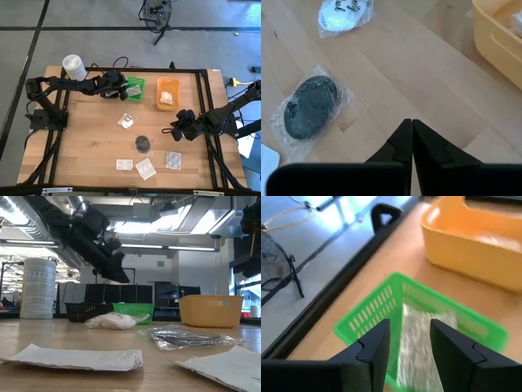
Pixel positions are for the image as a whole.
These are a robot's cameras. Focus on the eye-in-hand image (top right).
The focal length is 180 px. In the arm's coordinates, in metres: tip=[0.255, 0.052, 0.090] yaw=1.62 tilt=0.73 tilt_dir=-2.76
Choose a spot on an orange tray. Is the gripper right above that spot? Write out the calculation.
Orange tray: pixel (517, 60)
Where the gripper would land: (431, 141)
Error right in the picture ~ 0.085 m
Error up in the picture ~ 0.064 m
Picture right, in the arm's axes = (cos(yaw), sin(yaw)) = (cos(1.62), sin(1.62)) = (-0.049, 0.999)
Picture up, in the arm's axes = (-sin(yaw), cos(yaw)) = (-0.999, -0.049)
Move = error right * picture right + error up * picture up = 0.085 * (-0.049, 0.999) + 0.064 * (-0.999, -0.049) = (-0.068, 0.082) m
New position = tip + move = (0.255, 0.052) + (-0.068, 0.082) = (0.187, 0.134) m
Length of the move = sqrt((-0.068)**2 + 0.082**2) = 0.107 m
Lined up (within 0.02 m)? 0.107 >= 0.02, so no
